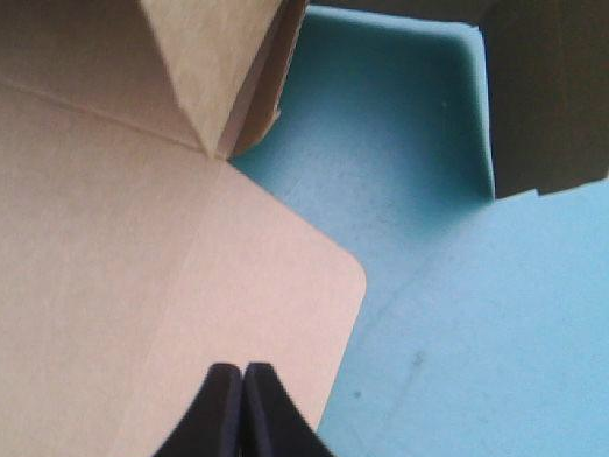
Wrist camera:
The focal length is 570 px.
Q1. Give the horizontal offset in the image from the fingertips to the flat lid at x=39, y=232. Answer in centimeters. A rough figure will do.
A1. 11 centimeters left.

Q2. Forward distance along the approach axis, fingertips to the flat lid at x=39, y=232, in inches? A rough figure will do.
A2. About 8 inches.

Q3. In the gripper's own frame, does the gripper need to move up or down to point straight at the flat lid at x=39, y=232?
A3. Down.

